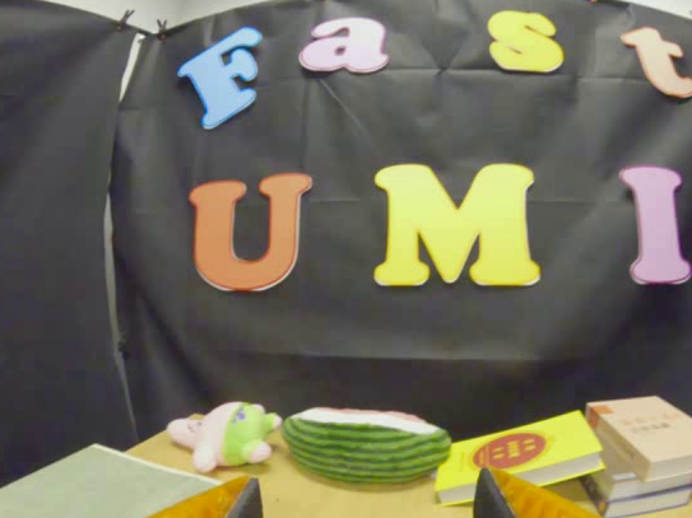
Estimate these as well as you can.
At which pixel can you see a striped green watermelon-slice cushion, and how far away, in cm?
<366, 444>, 57.7 cm
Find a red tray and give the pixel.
This photo doesn't show any red tray.
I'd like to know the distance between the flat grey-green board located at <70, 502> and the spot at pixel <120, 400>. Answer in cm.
75.0 cm
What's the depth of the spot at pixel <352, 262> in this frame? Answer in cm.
88.7 cm
